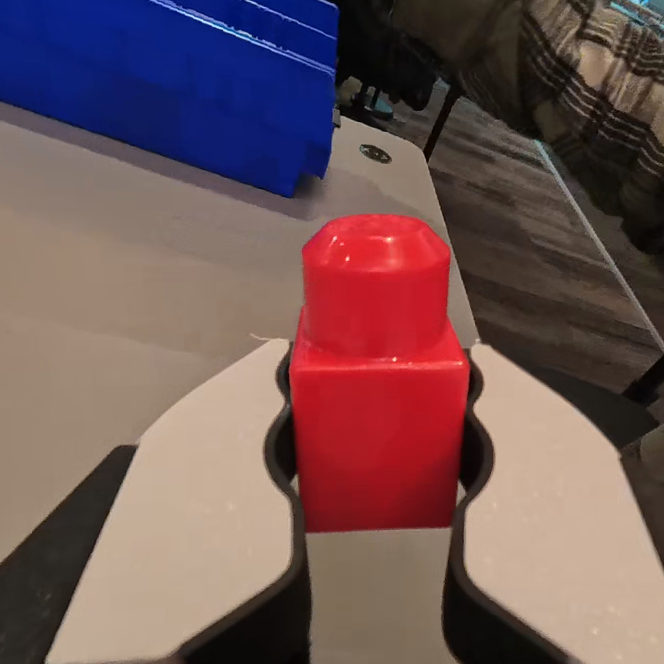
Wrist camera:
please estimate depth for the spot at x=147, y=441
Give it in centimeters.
9.5
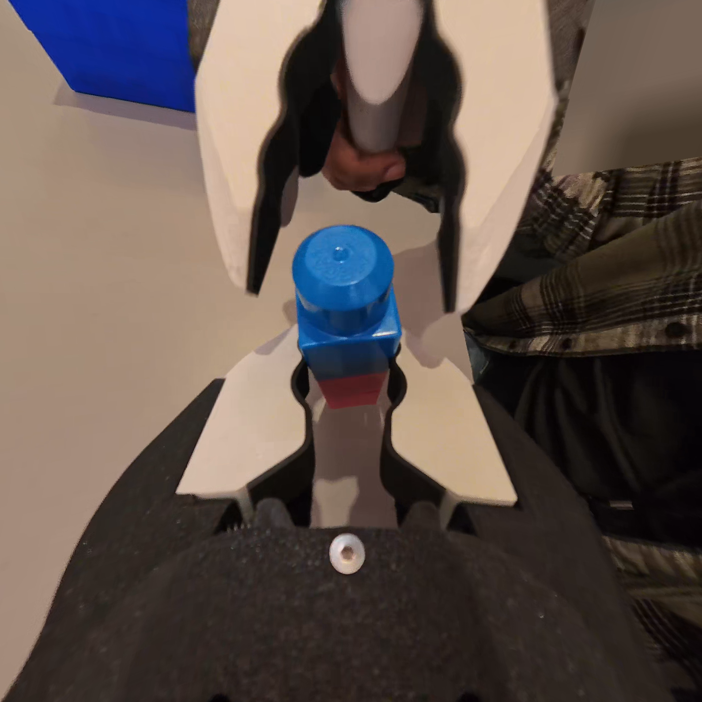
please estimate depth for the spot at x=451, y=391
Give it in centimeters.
9.0
